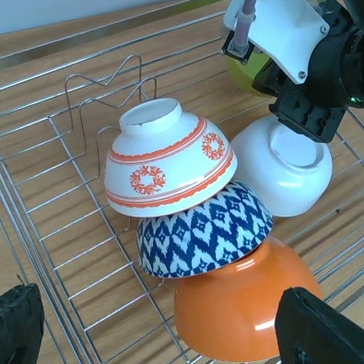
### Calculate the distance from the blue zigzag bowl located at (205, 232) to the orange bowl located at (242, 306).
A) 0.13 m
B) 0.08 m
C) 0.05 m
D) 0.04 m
C) 0.05 m

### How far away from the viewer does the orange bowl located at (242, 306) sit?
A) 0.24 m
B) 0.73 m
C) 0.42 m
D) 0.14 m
A) 0.24 m

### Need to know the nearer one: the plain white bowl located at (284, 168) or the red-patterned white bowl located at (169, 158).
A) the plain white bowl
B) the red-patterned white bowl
B) the red-patterned white bowl

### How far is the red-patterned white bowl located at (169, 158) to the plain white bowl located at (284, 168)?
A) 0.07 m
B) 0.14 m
B) 0.14 m

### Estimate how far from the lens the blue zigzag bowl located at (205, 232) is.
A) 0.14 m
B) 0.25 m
B) 0.25 m

